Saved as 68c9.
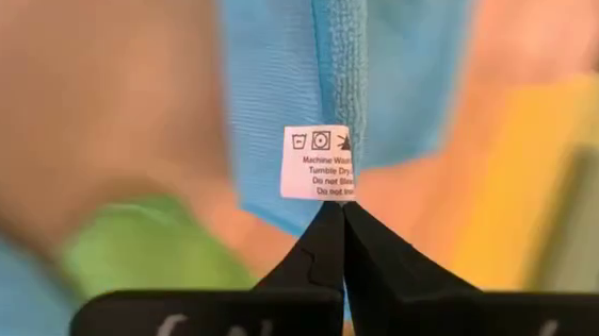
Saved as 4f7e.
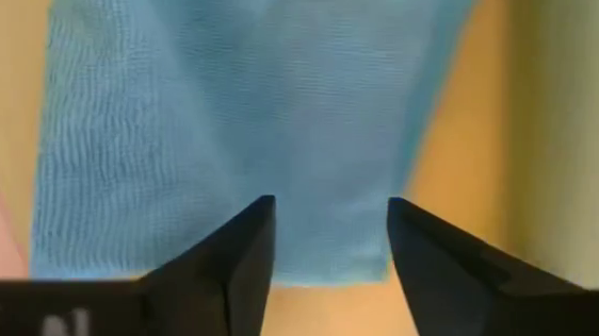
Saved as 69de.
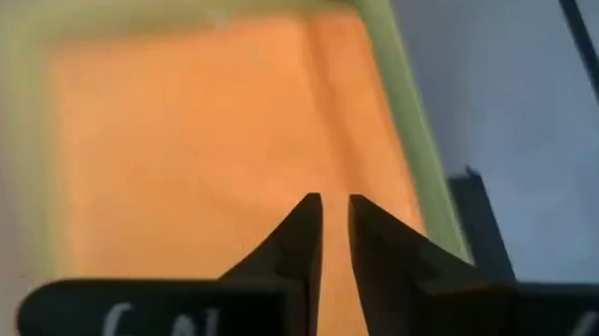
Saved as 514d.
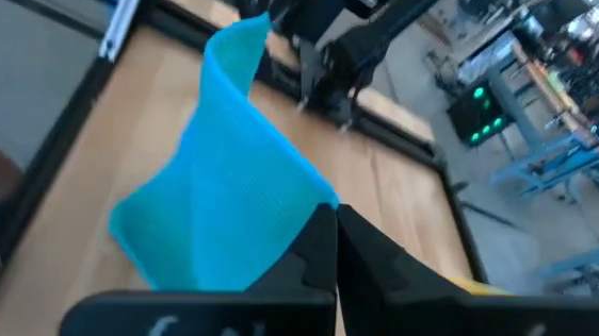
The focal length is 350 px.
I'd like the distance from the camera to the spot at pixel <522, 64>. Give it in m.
Roughly 3.146 m
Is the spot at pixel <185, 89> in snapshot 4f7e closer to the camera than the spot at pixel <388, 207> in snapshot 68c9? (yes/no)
Yes
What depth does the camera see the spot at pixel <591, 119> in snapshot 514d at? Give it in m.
Roughly 3.056 m
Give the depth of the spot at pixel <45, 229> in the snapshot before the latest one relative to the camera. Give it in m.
Roughly 0.198 m
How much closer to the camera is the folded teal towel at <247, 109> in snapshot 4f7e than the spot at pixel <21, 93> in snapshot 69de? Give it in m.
0.063 m
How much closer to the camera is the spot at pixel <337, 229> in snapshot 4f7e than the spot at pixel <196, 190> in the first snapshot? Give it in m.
0.034 m
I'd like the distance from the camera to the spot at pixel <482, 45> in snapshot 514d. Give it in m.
Roughly 3.604 m
